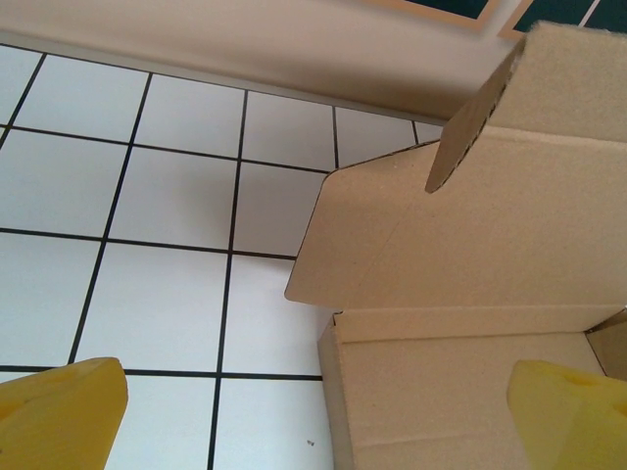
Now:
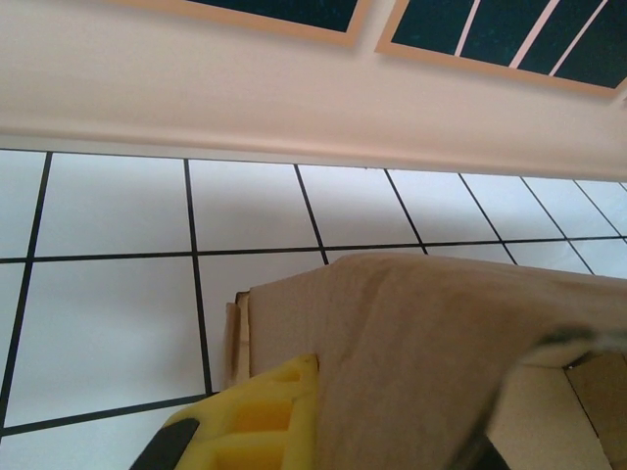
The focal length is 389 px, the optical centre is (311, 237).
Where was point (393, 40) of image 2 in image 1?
[514, 28]
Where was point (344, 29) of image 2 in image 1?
[475, 17]
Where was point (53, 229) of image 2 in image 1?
[251, 143]
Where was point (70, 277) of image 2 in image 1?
[262, 175]
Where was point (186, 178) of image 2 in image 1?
[333, 121]
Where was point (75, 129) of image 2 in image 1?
[261, 75]
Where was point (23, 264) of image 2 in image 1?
[235, 162]
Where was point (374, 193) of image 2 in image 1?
hidden
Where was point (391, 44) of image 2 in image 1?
[512, 31]
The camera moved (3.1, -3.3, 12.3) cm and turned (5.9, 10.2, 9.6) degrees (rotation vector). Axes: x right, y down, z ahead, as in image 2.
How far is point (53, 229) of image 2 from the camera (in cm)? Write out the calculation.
In image 1: (251, 143)
Lens distortion: small
Without the rotation = (251, 143) rotated by (-5.9, -10.2, -9.6) degrees = (167, 198)
Parallax in x = 167 - 53 = 114 px
Pixels from centre = 167 - 311 = -144 px
Depth = (focal length × move right - pixels from centre × move ahead) / parallax = (389 × 3.1 - (-144) × 12.3) / 114 = (1205.9 - (-1771.2)) / 114 = 2977.1 / 114 = 26.1 cm
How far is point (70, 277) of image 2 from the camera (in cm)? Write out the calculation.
In image 1: (262, 175)
Lens distortion: small
Without the rotation = (262, 175) rotated by (-5.9, -10.2, -9.6) degrees = (184, 229)
Parallax in x = 184 - 70 = 114 px
Pixels from centre = 184 - 311 = -127 px
Depth = (focal length × move right - pixels from centre × move ahead) / parallax = (389 × 3.1 - (-127) × 12.3) / 114 = (1205.9 - (-1562.1)) / 114 = 2768 / 114 = 24.3 cm
